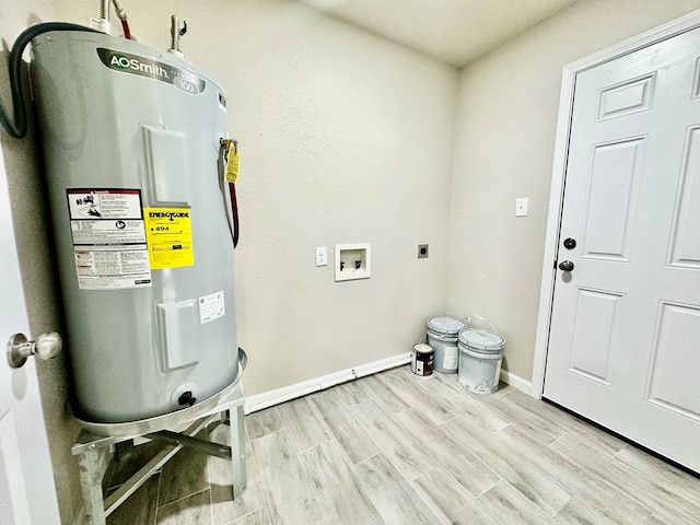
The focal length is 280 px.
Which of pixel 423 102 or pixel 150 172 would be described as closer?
pixel 150 172

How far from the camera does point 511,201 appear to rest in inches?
76.7

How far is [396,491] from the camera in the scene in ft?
3.96

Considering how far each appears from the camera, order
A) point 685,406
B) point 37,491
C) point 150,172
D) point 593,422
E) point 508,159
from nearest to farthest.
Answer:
point 37,491 → point 150,172 → point 685,406 → point 593,422 → point 508,159

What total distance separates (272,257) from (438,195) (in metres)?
1.44

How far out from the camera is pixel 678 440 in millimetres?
1311

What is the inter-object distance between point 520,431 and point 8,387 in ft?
6.64

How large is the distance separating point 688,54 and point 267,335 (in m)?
2.47

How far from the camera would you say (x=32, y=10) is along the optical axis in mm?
954

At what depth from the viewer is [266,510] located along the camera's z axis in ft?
3.70

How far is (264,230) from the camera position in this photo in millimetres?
1630

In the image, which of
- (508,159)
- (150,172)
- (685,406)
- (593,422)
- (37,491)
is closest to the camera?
(37,491)

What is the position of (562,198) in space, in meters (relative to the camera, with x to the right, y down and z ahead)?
(1.28, -0.39, 1.67)

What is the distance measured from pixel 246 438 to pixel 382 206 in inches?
65.7

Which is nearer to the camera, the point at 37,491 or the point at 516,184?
the point at 37,491

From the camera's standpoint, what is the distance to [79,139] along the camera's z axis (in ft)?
2.48

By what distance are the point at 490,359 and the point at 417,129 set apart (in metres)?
1.73

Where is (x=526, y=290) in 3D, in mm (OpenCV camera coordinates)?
(1208, 191, 1897)

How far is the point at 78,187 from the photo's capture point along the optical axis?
771 millimetres

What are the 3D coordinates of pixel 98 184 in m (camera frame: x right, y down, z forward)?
(-0.70, -0.22, 0.77)

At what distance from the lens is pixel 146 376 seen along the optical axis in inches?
33.9

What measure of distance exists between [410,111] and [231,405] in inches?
84.1

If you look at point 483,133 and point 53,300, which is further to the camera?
point 483,133
